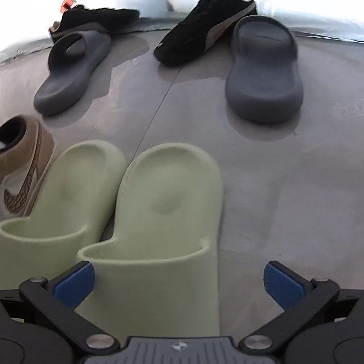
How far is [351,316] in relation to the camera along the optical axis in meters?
0.059

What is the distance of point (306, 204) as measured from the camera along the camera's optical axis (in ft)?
0.687

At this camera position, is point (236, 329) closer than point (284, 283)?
No

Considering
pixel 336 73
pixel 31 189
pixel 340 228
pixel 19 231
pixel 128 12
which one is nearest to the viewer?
pixel 340 228

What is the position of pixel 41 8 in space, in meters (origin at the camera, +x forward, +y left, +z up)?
(0.566, 0.390, 0.500)

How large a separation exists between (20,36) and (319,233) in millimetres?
922

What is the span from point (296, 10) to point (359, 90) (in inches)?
10.35

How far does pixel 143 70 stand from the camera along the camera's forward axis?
0.402 meters

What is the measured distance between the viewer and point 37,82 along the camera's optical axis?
1.628 feet

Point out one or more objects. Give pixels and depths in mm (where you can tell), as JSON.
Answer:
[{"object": "grey slide", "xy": [264, 73], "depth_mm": 289}, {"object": "paired green slides", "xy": [144, 212]}]

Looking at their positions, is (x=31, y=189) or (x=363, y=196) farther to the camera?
(x=31, y=189)

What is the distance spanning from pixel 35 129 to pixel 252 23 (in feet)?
1.103

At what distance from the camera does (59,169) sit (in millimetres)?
272

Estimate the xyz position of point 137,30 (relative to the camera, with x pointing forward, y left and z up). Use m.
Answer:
(0.538, 0.099, 0.346)

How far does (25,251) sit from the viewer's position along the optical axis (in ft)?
0.526

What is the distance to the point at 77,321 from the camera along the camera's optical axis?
0.202 ft

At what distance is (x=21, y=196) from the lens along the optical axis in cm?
24.9

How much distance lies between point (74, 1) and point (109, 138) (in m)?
0.526
